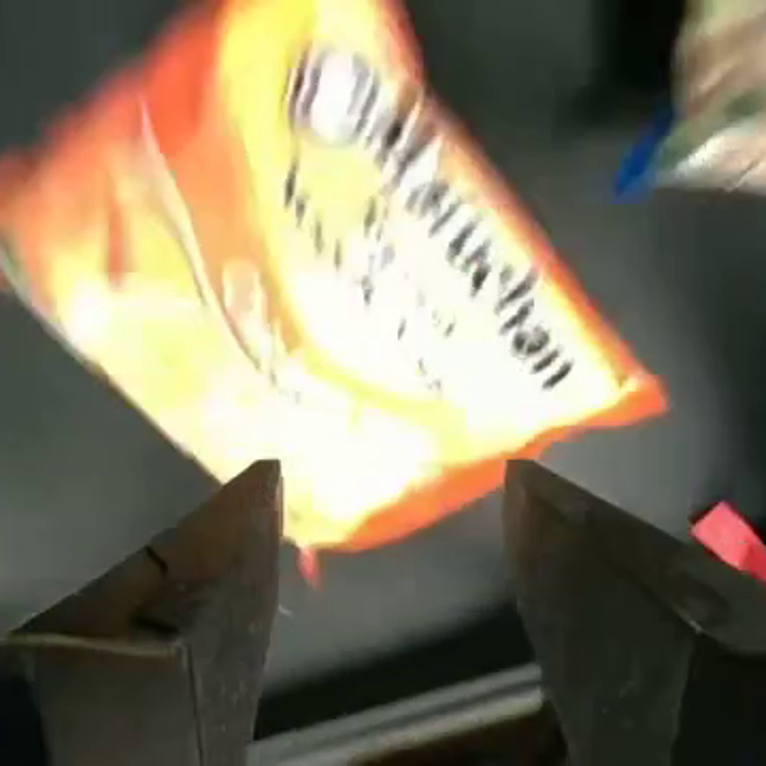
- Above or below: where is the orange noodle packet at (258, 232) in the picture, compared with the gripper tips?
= above
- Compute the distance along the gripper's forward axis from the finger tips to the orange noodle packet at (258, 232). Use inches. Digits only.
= 2.7
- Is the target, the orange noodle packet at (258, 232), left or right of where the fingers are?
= left
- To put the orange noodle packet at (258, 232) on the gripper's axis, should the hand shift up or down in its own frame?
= up
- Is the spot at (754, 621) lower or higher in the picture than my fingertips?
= lower
